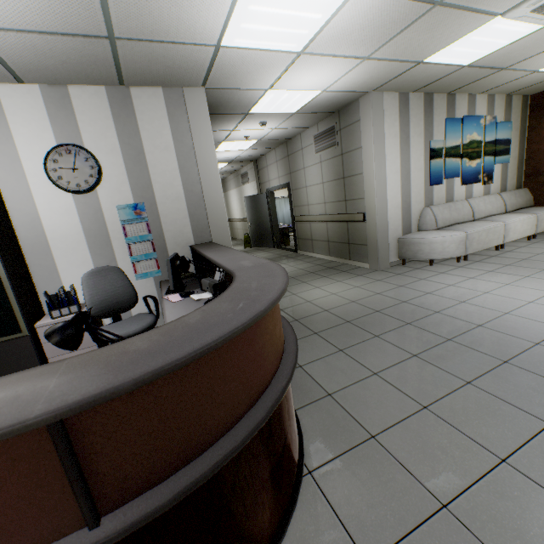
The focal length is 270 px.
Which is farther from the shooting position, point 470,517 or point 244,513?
point 470,517

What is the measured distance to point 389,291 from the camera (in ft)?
14.3

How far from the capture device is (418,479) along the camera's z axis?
1.54m

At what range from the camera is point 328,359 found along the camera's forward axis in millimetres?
2805

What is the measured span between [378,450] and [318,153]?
249 inches

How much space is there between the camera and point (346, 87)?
4.45 meters

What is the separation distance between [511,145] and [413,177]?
3373mm

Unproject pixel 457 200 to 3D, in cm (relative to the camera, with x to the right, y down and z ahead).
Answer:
(426, -165, 623)

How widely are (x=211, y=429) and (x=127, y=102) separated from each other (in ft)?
13.2

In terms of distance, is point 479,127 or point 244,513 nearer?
point 244,513

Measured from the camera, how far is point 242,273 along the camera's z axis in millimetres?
1794

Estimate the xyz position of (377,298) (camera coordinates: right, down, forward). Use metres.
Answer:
(1.62, 0.41, 4.16)

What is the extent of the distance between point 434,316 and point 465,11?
132 inches

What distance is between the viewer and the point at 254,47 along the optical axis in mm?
2969

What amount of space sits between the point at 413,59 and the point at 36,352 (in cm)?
608

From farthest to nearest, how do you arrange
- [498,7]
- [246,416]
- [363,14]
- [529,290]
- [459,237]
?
[459,237] > [529,290] > [498,7] > [363,14] > [246,416]

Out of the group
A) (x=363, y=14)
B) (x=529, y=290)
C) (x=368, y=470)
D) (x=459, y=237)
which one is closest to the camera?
(x=368, y=470)

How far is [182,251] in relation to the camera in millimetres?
4023

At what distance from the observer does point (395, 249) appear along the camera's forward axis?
572 cm

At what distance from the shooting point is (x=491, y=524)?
4.26 ft

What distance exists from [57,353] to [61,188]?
1.95 metres

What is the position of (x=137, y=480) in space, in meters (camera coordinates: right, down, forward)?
(-0.42, 0.66, 0.86)

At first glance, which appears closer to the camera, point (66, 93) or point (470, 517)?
point (470, 517)
